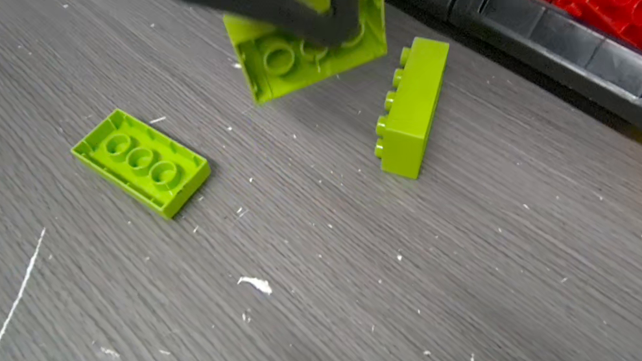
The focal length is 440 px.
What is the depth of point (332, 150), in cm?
23.5
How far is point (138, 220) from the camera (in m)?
0.215
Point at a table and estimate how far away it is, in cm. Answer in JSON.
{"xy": [495, 293], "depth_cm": 19.3}
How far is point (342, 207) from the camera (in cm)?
21.7
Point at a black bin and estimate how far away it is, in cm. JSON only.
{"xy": [562, 37], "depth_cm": 22.2}
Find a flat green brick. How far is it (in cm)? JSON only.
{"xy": [142, 163], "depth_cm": 22.4}
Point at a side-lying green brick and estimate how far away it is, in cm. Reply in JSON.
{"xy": [413, 105], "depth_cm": 20.8}
